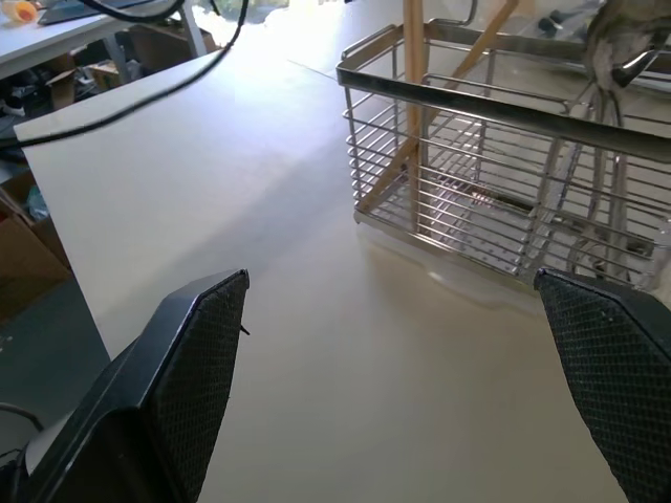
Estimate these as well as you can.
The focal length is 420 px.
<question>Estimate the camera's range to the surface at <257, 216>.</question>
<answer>The distance between the lens and the surface at <257, 216> is 39.1 cm.</answer>
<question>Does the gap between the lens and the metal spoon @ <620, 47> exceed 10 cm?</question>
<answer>yes</answer>
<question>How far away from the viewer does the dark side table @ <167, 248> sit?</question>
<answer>I can't spot any dark side table.</answer>
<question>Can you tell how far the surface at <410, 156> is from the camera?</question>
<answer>Measured from the camera, the surface at <410, 156> is 31.4 cm away.</answer>
